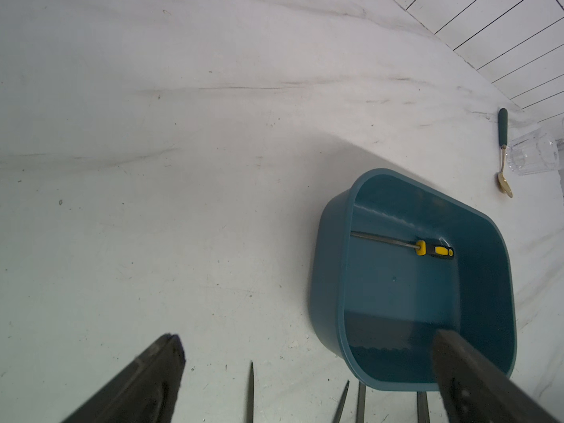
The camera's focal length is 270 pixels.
(1) The teal storage box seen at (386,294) is to the right of the end effector, true?
Solution: Yep.
(2) What depth does the camera see the teal storage box at, in cm? Number only.
Solution: 29.5
